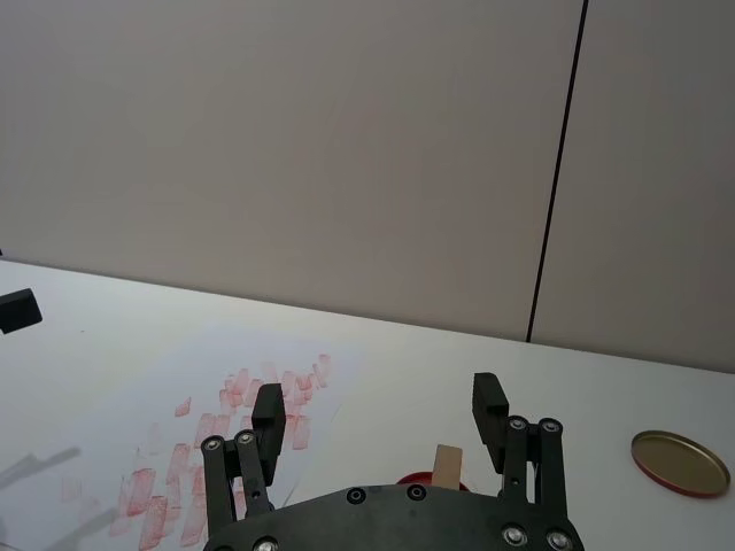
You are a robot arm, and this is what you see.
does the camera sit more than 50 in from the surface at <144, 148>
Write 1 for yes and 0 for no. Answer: 0
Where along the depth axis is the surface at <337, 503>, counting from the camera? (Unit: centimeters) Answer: 10.0 cm
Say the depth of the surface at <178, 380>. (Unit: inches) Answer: 18.0 in
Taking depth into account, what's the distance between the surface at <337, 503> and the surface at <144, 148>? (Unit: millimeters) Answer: 607 mm
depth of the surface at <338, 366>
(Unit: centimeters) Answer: 48.2 cm
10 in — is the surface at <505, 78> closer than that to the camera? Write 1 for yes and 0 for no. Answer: 0
